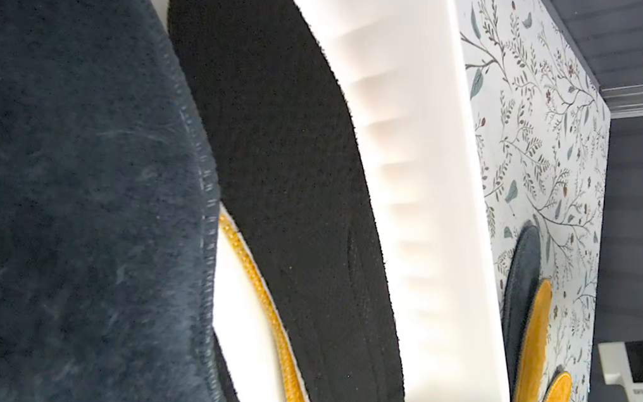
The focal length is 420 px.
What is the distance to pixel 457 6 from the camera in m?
0.325

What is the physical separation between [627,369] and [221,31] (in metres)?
0.352

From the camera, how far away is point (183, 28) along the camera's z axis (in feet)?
0.522

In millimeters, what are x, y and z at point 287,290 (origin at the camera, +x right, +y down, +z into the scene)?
(-13, 36, 183)

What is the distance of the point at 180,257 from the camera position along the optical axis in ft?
0.472

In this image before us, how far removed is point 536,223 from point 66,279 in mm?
452

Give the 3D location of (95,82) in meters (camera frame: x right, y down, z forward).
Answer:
(-0.063, -0.031, 0.133)

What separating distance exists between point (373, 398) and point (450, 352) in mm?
62

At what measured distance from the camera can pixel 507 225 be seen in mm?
399

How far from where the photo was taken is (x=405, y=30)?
0.659ft

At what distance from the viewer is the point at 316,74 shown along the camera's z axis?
196 millimetres

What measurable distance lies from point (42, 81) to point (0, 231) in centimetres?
3.8

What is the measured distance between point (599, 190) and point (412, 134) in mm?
589

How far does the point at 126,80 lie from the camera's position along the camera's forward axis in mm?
138

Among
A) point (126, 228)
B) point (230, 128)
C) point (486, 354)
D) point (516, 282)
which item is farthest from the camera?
point (516, 282)

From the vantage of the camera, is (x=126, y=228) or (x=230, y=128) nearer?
(x=126, y=228)

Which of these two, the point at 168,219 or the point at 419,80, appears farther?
the point at 419,80

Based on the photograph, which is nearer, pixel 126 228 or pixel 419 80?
pixel 126 228

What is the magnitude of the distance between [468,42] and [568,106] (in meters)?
0.271

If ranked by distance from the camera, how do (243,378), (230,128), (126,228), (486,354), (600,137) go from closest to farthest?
(126,228)
(230,128)
(243,378)
(486,354)
(600,137)

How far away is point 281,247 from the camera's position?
18.1 cm

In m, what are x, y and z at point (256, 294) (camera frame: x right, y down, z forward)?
(-0.027, 0.038, 0.187)

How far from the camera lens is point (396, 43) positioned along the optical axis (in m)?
0.206
